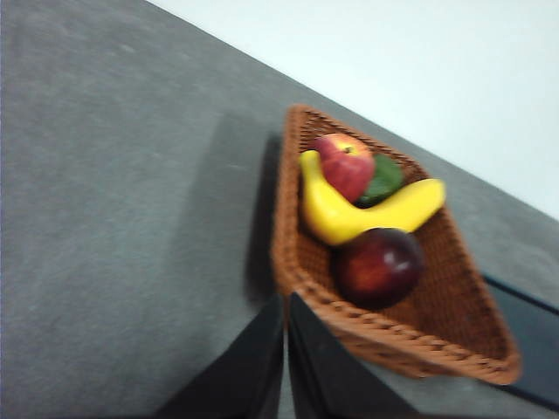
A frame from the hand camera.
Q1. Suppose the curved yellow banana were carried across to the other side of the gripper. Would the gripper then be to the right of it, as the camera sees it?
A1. Yes

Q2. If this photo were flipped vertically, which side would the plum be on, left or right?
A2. Right

